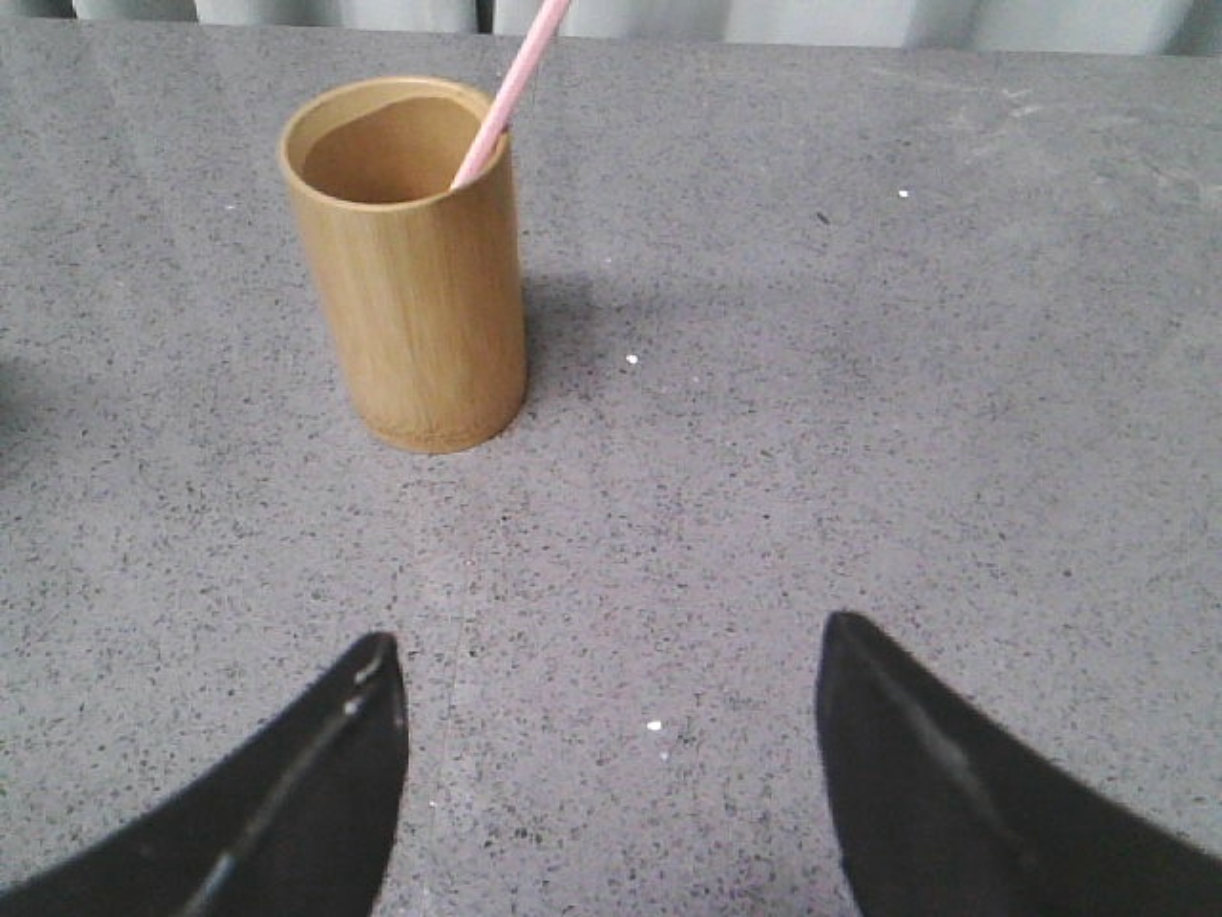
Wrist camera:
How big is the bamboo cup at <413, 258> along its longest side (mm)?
Based on the photo, the length of the bamboo cup at <413, 258> is estimated at 147 mm.
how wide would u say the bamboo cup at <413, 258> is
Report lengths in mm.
Edge to edge, the bamboo cup at <413, 258> spans 74 mm.
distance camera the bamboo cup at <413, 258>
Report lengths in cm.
Measured from the camera, the bamboo cup at <413, 258> is 31.8 cm away.
